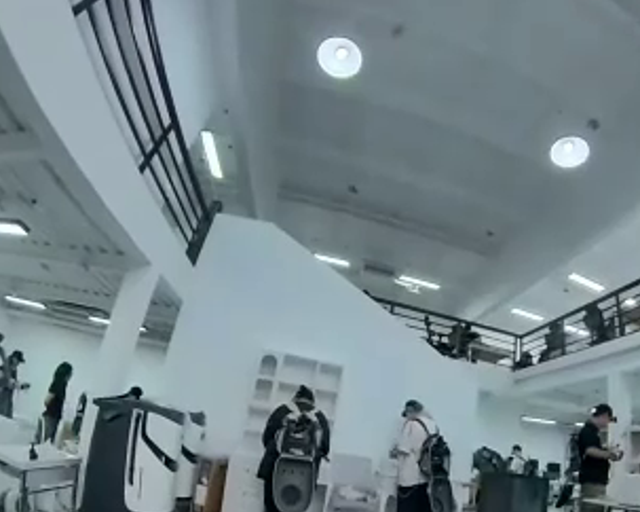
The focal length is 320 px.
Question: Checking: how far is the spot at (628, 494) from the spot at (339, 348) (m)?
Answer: About 3.406 meters.

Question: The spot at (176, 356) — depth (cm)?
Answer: About 367.9 centimeters.

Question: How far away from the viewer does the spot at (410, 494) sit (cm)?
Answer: About 252.0 centimeters.

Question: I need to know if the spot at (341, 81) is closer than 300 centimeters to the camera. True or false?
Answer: False.

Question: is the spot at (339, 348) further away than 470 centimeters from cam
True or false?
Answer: False.

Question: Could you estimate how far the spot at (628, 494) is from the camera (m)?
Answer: About 1.268 meters.

